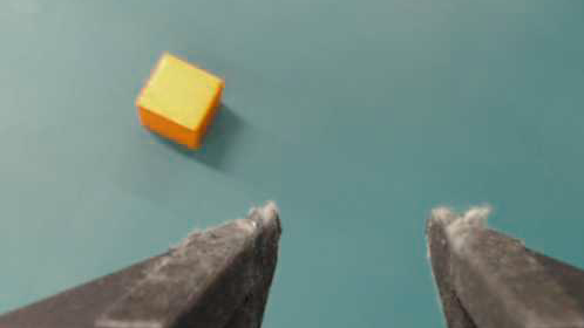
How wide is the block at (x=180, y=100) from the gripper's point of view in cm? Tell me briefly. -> Just about 3.1cm.
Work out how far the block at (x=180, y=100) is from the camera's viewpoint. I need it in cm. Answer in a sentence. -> Its depth is about 30.0cm.
